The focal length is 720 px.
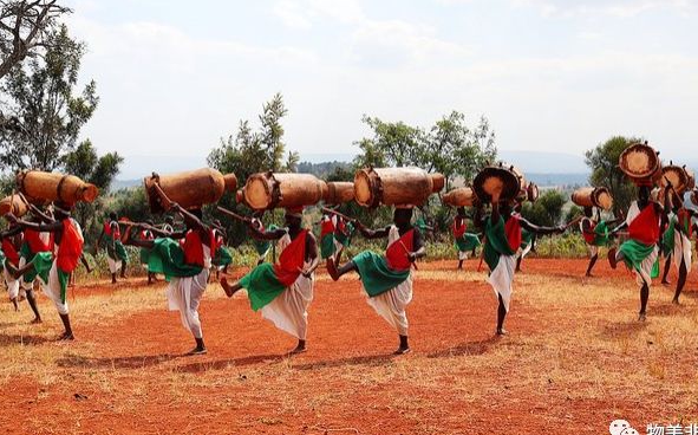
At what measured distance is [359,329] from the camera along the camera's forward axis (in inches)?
443

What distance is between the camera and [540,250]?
2637cm

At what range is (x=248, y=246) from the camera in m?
29.2

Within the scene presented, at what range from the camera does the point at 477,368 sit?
8006 millimetres

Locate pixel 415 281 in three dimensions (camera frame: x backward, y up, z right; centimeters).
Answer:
(-1758, -157, 162)

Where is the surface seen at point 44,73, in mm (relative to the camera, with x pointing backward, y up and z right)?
(-25366, 5028, -10677)

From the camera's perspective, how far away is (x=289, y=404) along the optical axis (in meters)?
6.59

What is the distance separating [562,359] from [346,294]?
764 centimetres

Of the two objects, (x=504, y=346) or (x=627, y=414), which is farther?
(x=504, y=346)

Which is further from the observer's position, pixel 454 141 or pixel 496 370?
pixel 454 141

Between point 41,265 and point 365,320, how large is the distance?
5128 millimetres

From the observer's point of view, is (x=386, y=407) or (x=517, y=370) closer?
(x=386, y=407)

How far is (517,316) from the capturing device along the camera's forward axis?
11910 millimetres

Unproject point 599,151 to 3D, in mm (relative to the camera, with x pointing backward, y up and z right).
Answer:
(-39668, 3618, 13824)

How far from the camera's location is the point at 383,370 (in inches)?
312

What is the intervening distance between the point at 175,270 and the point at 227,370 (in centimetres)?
181

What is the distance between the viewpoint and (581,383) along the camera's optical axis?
7.15 metres

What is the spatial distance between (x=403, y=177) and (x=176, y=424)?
433cm

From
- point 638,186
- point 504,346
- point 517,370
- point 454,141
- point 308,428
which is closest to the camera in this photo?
point 308,428

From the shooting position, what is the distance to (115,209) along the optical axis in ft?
132

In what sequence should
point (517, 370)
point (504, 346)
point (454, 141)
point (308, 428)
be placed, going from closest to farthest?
point (308, 428) < point (517, 370) < point (504, 346) < point (454, 141)

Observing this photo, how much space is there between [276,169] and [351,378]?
2099cm

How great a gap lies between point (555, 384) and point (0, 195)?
90.9 feet
